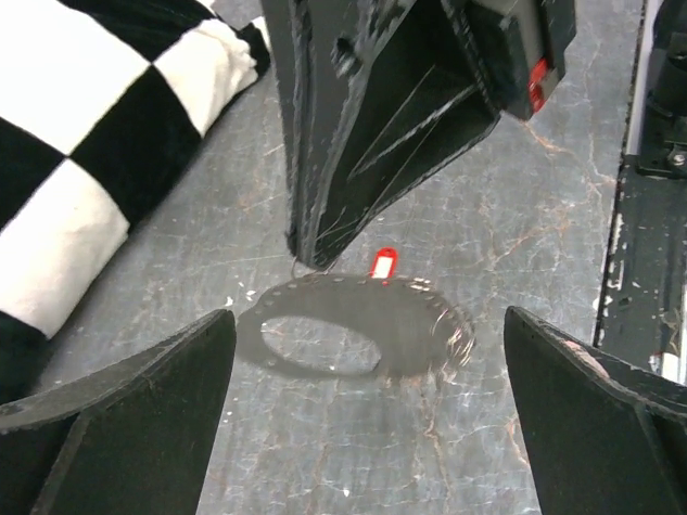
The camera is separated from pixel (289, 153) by 14 cm.
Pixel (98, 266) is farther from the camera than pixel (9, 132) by 9 cm.
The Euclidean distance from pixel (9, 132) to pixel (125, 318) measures 21 cm.
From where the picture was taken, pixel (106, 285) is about 56 cm away.
